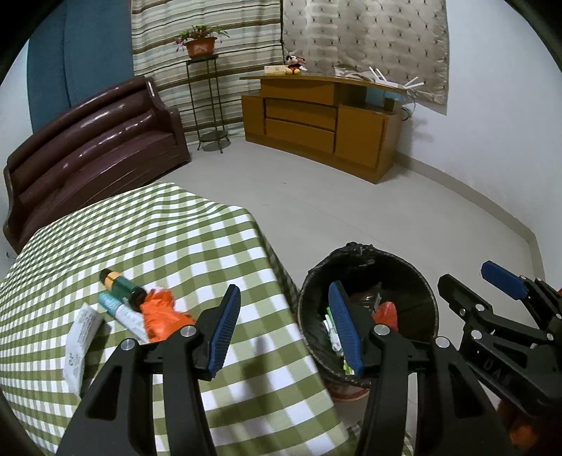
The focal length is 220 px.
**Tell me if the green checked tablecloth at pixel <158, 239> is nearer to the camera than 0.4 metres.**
Yep

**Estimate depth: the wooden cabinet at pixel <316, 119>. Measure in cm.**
125.0 centimetres

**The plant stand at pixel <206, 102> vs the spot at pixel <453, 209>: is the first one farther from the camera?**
Yep

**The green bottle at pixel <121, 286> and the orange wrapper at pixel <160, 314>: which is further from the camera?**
The green bottle

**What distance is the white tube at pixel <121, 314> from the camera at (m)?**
0.139 metres

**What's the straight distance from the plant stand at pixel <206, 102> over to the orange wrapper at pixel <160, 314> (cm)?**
201.0 centimetres

